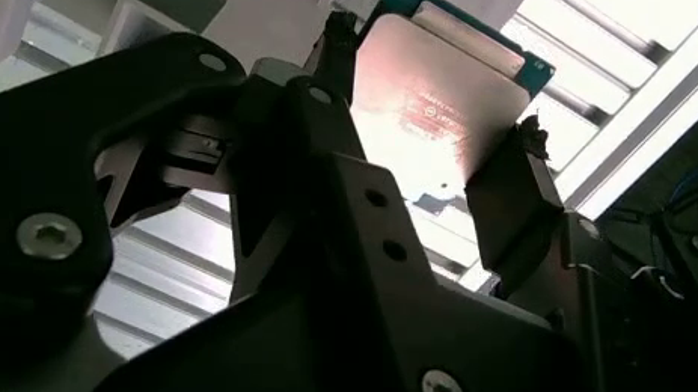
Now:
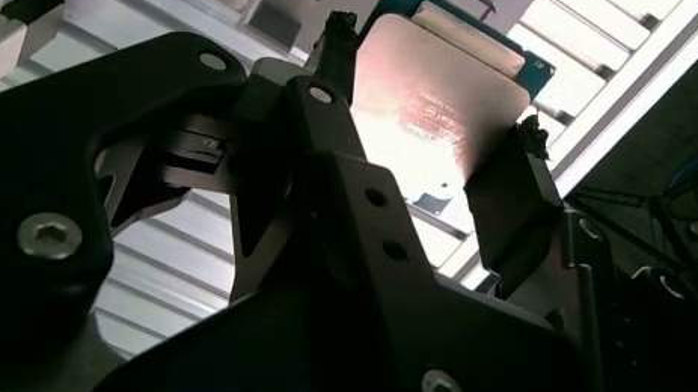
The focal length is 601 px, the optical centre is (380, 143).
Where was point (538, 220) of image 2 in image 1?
on the gripper
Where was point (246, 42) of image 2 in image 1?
hidden
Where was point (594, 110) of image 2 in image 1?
[583, 163]
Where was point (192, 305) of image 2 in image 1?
hidden
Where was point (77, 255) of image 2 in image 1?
on the gripper
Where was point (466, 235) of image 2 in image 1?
hidden
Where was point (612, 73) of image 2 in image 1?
[607, 117]
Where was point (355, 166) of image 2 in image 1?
on the gripper
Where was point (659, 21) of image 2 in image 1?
[668, 53]
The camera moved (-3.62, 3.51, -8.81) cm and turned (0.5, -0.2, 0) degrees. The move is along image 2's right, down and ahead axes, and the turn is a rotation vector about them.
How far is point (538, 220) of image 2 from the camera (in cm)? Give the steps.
Same point in image 1: it moves with the camera, so can't triangulate
Estimated depth ≈ 12.8 cm
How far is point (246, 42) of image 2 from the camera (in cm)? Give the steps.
Same point in image 1: hidden, so can't triangulate
Estimated depth ≈ 38.2 cm
